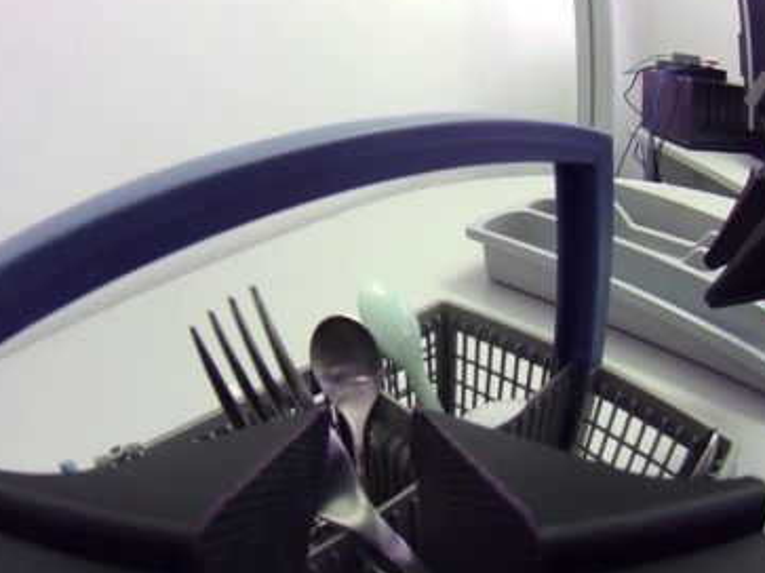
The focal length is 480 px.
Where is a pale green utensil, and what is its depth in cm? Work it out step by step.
Position in the image: (399, 323)
Endpoints: (369, 287), (433, 388)
Size in the image = √((433 − 369)² + (388 − 287)²) = 120 px
Real size ≈ 5.3 cm
Depth = focal length × real size ÷ size in the image = 480 × 5.3 ÷ 120 = 21.2 cm
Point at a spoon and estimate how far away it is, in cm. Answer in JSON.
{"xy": [344, 354], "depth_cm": 18.1}
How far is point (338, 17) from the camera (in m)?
0.64
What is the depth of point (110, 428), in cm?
33.2
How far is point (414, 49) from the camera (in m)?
0.75
